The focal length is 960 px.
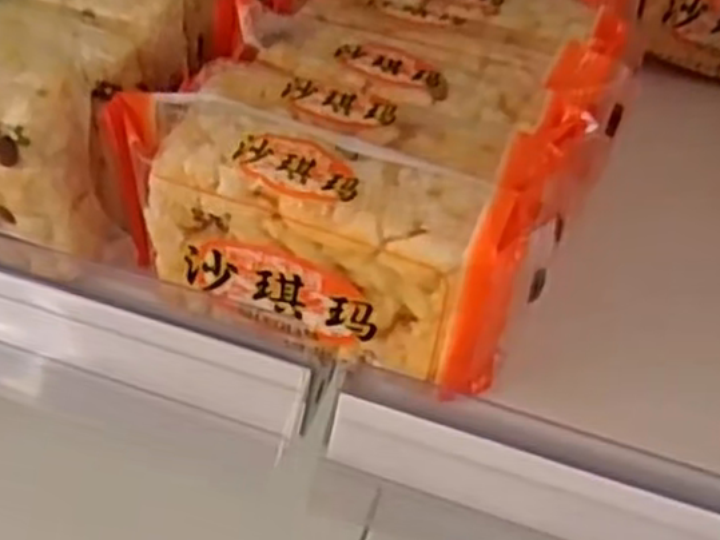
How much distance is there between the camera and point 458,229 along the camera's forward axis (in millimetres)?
271

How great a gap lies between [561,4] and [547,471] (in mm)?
180

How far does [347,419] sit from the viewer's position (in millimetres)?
322

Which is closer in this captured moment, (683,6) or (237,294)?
(237,294)

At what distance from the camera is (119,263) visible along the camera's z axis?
0.340m

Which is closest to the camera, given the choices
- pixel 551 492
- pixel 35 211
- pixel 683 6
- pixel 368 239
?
pixel 368 239

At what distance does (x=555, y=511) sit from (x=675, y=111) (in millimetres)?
246

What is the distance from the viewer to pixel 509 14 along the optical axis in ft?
1.245

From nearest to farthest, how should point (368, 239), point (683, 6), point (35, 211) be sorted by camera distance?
point (368, 239) < point (35, 211) < point (683, 6)

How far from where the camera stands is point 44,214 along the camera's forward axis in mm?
308

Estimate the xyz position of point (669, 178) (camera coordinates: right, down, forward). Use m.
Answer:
(0.152, -0.045, 0.484)

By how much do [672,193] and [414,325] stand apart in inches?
9.21

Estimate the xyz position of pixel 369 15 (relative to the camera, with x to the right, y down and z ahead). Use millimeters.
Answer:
(3, -96, 369)

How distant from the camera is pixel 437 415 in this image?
316mm

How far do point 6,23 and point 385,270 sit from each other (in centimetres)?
15.1

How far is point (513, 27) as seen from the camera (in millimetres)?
376

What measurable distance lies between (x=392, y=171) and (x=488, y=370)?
74 millimetres

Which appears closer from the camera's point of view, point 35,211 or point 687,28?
point 35,211

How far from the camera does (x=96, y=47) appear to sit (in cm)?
30.9

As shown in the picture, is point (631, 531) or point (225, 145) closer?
point (225, 145)

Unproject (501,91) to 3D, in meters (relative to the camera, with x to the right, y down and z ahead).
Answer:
(0.049, -0.061, 0.338)

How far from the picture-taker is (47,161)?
296 millimetres

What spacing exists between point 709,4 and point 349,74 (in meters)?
0.232
